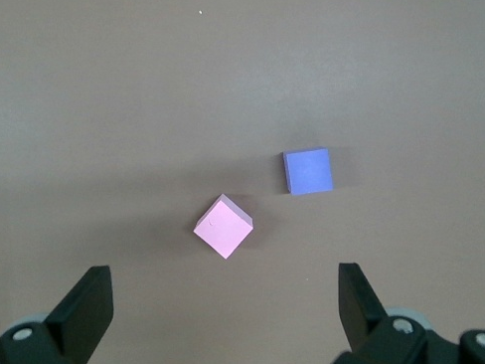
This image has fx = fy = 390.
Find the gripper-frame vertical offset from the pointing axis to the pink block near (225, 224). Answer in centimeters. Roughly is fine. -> Down 12 centimeters
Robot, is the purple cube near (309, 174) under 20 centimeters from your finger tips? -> No
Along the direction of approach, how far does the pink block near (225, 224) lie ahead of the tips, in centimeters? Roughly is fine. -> Roughly 37 centimeters
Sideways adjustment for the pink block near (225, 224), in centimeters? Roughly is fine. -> Left 2 centimeters
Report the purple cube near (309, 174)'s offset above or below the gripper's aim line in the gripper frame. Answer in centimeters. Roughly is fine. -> Down 5 centimeters
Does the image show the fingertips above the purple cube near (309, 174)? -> No
